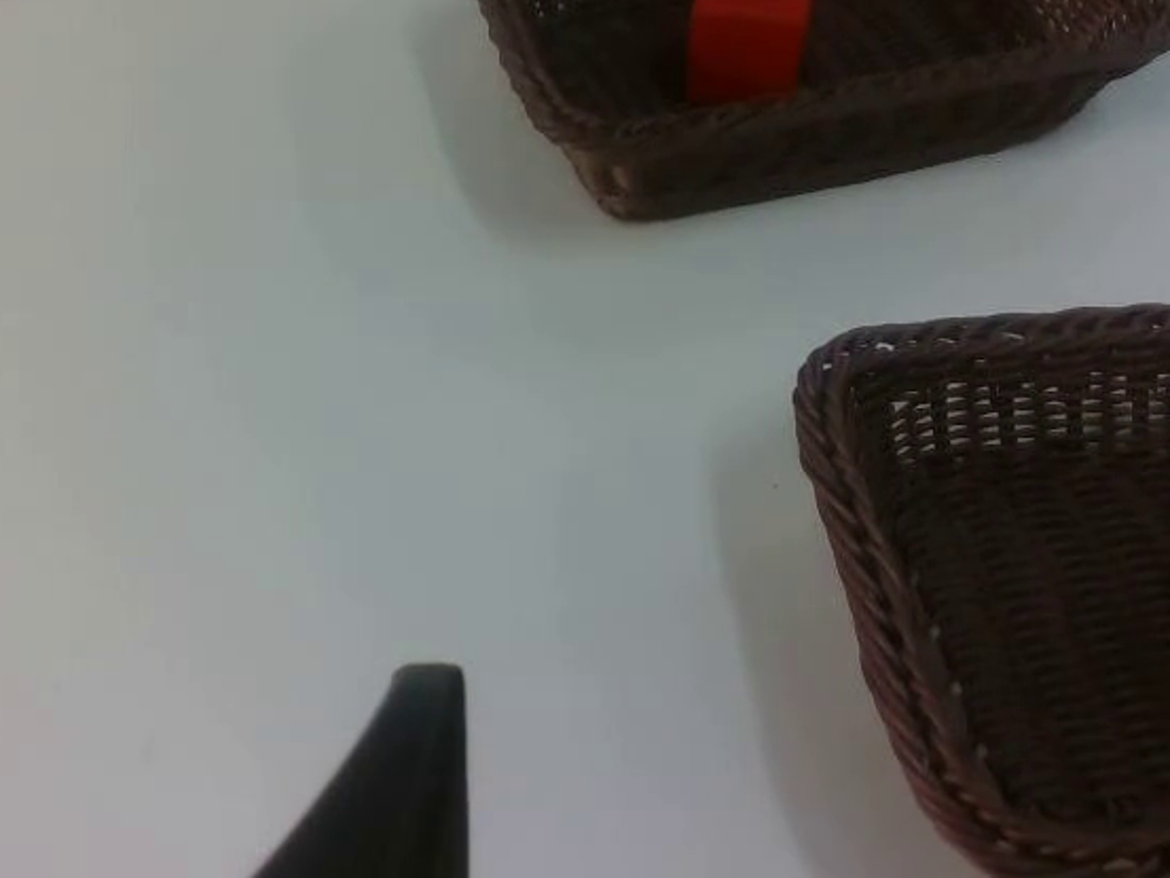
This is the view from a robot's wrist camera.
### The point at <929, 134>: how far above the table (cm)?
Around 2.9 centimetres

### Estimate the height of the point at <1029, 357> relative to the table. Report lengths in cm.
Around 5.3 centimetres

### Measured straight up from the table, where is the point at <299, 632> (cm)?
Around 0.0 centimetres

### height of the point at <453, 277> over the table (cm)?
Around 0.0 centimetres

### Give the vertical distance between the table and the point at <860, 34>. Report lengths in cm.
Around 1.6 centimetres

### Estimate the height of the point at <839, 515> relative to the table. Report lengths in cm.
Around 6.3 centimetres

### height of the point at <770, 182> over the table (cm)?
Around 1.6 centimetres

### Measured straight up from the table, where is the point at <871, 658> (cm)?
Around 6.0 centimetres

